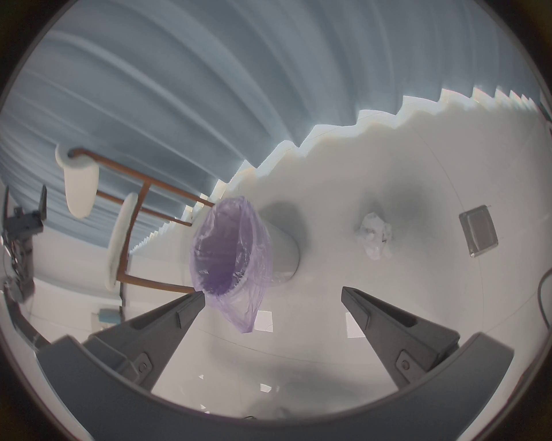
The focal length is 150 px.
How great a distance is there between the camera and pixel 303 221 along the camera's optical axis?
1.621 ft

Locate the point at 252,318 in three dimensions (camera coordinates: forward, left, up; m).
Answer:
(0.258, 0.044, -0.188)

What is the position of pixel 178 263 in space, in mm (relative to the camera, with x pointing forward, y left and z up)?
(898, 664, -290)

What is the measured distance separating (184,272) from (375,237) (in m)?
0.99

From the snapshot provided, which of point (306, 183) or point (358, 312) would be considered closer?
point (358, 312)

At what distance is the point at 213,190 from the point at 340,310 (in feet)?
2.79

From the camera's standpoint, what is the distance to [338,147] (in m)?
0.50

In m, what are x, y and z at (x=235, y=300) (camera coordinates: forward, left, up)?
(0.262, 0.077, -0.153)

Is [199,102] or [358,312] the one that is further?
[199,102]

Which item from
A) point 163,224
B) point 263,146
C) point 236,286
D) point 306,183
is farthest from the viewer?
point 163,224

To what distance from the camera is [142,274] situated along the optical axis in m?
1.36

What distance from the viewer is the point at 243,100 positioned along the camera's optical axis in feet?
1.44

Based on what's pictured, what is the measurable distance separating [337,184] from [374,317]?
46.4 centimetres

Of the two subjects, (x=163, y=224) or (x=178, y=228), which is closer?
(x=178, y=228)

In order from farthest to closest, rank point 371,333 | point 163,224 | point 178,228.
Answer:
point 163,224 → point 178,228 → point 371,333

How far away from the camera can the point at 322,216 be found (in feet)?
1.51

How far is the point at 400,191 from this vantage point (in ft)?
1.12

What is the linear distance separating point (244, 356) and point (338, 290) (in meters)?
0.43

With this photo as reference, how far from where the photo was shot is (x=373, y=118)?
444 mm

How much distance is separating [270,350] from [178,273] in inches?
31.17

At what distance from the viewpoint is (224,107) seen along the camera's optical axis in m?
0.42

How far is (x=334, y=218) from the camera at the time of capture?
1.429 ft

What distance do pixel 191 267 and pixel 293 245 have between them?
0.30 meters
